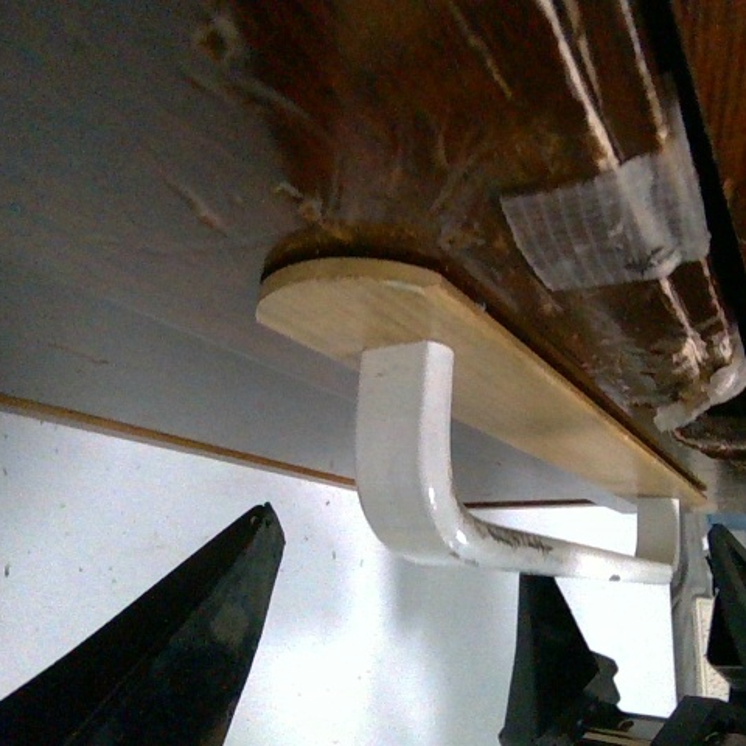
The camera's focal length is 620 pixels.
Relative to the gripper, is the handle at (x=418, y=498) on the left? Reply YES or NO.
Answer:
YES
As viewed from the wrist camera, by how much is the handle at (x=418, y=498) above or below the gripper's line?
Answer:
up by 1.6 cm
